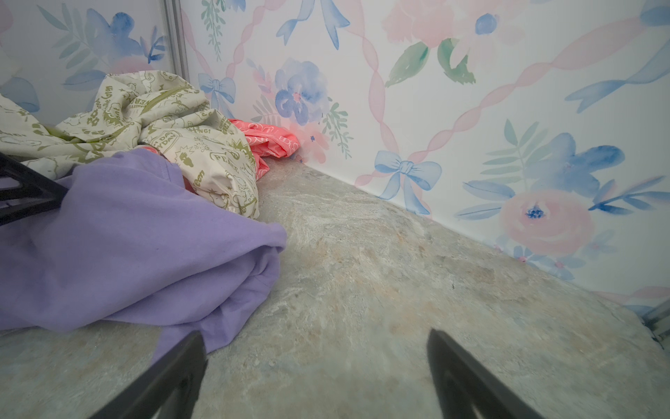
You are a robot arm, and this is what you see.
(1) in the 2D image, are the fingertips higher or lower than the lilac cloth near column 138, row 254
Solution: The fingertips are lower in the 2D image.
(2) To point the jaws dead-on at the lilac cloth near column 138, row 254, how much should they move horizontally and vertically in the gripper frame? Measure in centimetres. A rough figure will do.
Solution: It's 16 centimetres to the left and 5 centimetres down.
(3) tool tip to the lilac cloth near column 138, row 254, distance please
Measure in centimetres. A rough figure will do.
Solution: 21 centimetres away.
